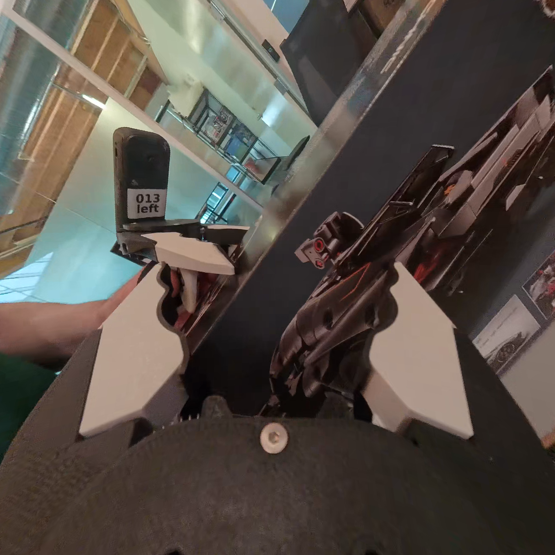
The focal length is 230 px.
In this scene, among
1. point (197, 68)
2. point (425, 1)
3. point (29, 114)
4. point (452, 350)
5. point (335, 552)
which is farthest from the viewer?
point (197, 68)

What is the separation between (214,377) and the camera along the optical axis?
0.141 meters

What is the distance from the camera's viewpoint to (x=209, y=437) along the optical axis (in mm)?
49

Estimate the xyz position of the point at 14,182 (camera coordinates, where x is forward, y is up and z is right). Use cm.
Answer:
(263.2, 107.4, -296.9)

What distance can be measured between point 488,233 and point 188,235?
238mm

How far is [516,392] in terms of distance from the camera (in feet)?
0.689

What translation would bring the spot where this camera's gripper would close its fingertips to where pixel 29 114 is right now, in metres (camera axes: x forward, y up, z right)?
(2.086, 1.551, -2.389)

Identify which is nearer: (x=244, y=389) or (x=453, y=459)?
(x=453, y=459)

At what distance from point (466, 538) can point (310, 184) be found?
0.119m

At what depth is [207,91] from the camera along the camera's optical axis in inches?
163.22

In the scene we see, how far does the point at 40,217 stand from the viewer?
3.395 m

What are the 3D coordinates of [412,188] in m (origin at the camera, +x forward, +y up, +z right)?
(0.119, 0.045, 0.069)

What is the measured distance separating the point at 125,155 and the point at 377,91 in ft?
0.656

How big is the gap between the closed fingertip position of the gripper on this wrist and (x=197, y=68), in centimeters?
470.9

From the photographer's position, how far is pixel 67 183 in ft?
6.088

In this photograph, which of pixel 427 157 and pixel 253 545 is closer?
pixel 253 545

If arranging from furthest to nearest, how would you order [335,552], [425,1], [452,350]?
[425,1], [452,350], [335,552]

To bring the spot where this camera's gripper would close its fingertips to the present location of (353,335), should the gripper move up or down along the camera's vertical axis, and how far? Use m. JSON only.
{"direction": "down", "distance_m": 0.049}

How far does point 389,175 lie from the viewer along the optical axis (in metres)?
0.114

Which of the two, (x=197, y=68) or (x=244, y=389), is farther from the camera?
(x=197, y=68)

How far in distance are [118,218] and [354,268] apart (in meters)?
0.230

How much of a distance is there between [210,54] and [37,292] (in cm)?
277.6

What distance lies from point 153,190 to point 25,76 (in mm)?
3210

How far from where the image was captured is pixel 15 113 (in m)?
2.120

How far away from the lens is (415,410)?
0.058m

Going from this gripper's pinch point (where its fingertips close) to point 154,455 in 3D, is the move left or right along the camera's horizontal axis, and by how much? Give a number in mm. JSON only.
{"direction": "left", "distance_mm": 25}

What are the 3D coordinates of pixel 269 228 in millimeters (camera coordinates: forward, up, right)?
(135, 28, -5)
